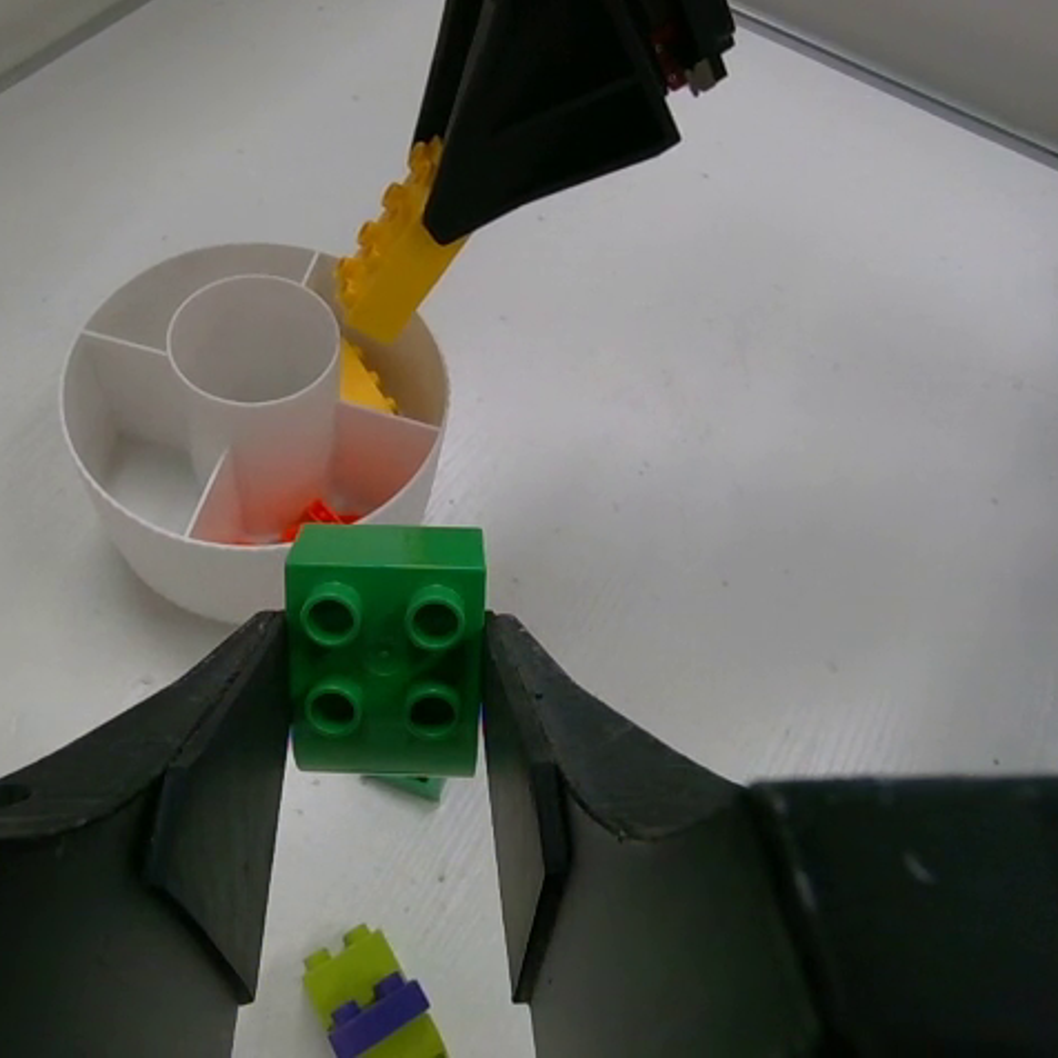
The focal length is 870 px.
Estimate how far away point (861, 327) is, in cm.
51.3
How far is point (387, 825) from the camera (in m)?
0.35
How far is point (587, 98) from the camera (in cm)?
24.1
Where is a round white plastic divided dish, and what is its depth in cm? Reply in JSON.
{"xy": [205, 423], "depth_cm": 31.1}
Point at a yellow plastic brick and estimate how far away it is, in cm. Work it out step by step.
Location: (398, 263)
Opposite edges: (374, 220), (445, 266)
Apparent size = √((445 − 374)² + (266 − 220)²) = 85 px
Actual size ≈ 2.9 cm
Distance = focal length × actual size / apparent size = 870 × 2.9 / 85 = 29.7 cm
